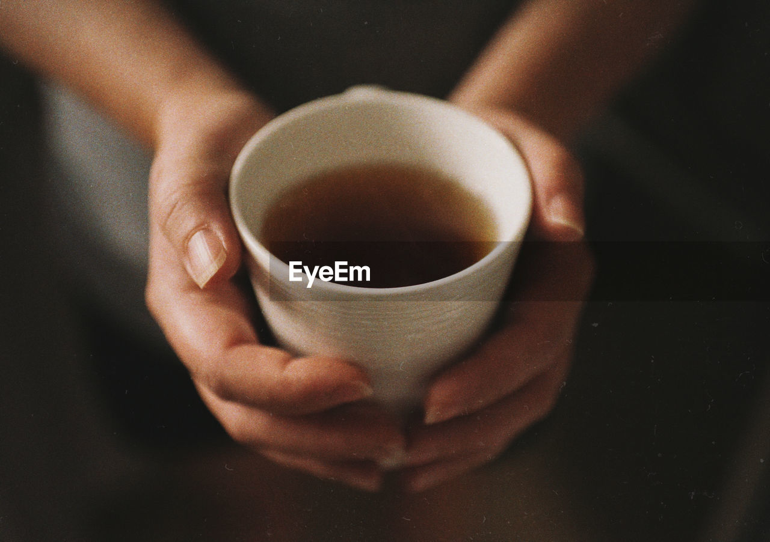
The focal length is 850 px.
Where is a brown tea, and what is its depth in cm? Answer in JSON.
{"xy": [379, 226], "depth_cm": 27.9}
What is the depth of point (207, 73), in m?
0.337
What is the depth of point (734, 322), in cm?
34.8
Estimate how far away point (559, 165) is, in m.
0.270
